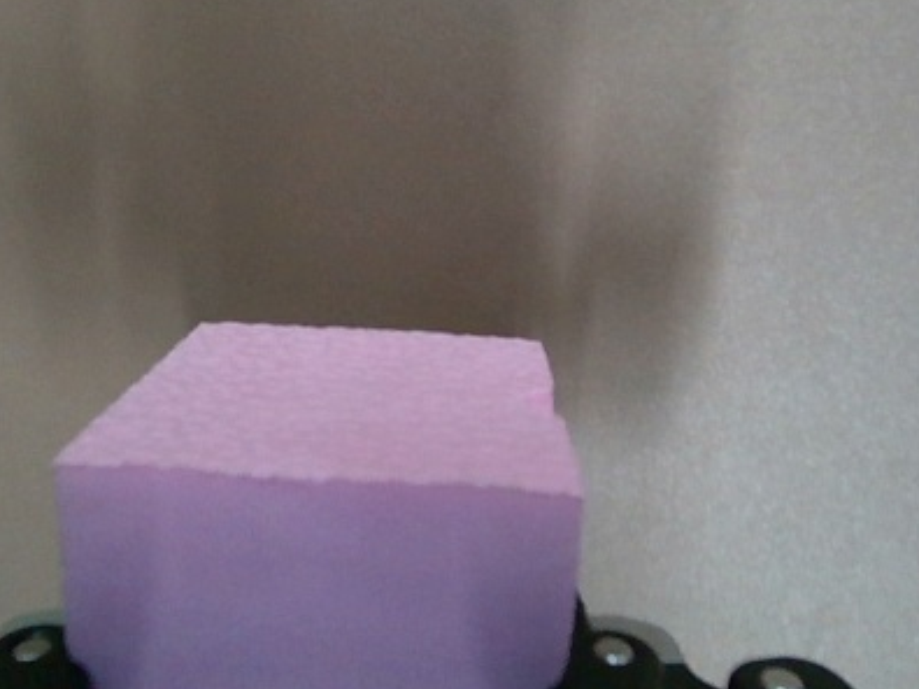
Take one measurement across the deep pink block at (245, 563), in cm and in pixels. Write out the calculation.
Real size ≈ 5.8 cm
Opposite edges: (66, 563), (575, 563)
Apparent size = 575 − 66 = 509 px
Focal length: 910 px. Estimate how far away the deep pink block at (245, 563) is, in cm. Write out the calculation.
Distance = focal length × real size ÷ apparent size = 910 × 5.8 ÷ 509 = 10.4 cm
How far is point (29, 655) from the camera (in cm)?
11.2
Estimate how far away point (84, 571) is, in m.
0.103
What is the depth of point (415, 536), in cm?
9.9
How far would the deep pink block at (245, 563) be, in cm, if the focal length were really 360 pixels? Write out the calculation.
Distance = focal length × real size ÷ apparent size = 360 × 5.8 ÷ 509 = 4.1 cm
